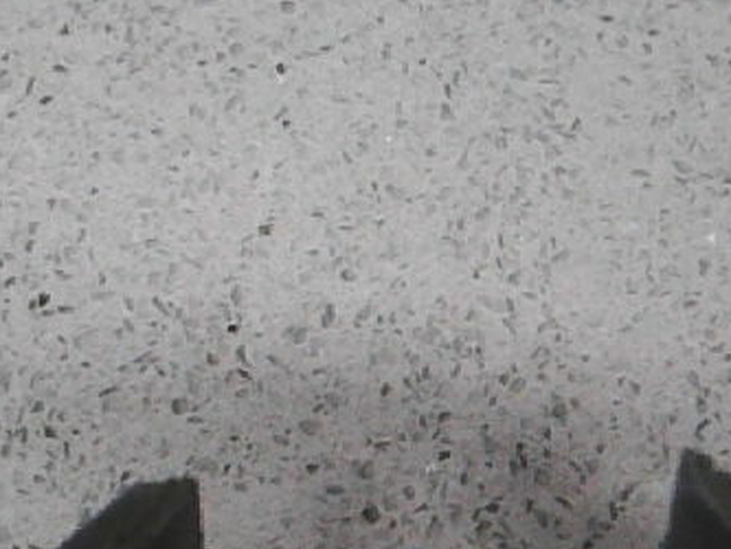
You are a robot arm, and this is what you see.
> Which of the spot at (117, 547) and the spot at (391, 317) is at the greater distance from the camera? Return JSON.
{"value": "spot at (391, 317)"}
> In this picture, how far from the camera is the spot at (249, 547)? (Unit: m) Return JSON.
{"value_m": 0.176}
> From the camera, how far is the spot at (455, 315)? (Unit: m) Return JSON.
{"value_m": 0.190}
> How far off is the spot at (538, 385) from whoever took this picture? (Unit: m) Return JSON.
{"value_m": 0.186}
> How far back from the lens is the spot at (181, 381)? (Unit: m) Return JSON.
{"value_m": 0.186}
